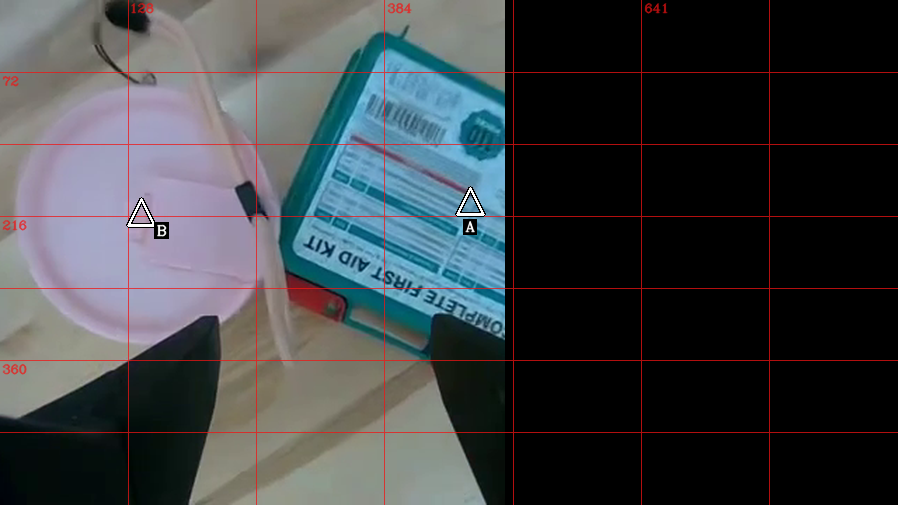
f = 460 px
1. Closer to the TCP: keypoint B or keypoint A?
keypoint B
